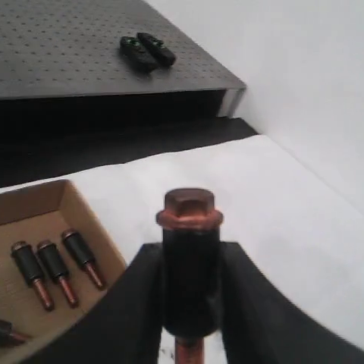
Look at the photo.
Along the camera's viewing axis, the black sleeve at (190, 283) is 11 cm out.
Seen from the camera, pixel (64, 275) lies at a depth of 36 cm.
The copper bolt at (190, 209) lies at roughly 11 cm from the camera.
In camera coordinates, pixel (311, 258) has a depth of 51 cm.
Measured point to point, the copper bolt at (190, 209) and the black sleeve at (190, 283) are 2 cm apart.
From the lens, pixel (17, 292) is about 34 cm away.
